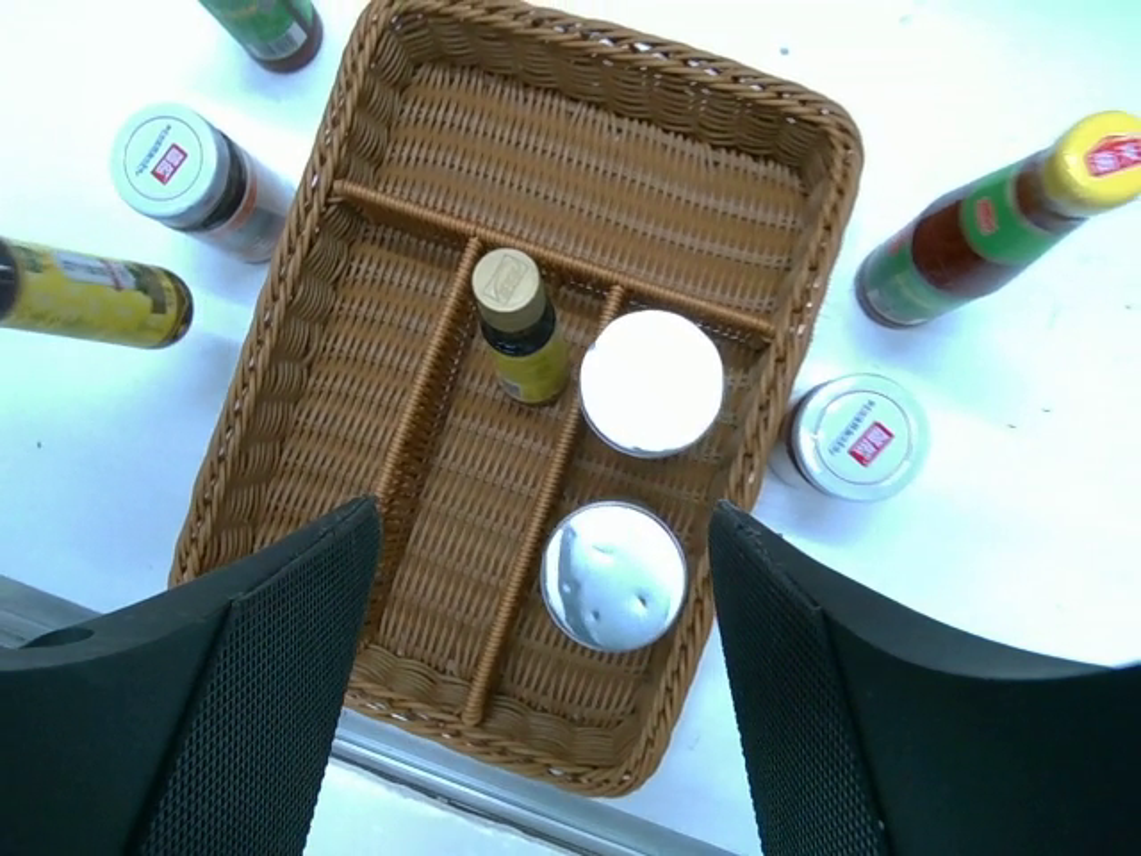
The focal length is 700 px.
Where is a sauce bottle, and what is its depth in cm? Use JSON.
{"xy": [976, 236], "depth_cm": 29.3}
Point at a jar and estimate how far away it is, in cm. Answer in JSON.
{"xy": [180, 170], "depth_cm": 36.3}
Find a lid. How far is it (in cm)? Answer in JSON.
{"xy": [612, 560], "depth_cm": 27.7}
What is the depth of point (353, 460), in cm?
44.3
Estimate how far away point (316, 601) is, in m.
0.12
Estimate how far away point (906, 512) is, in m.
0.42
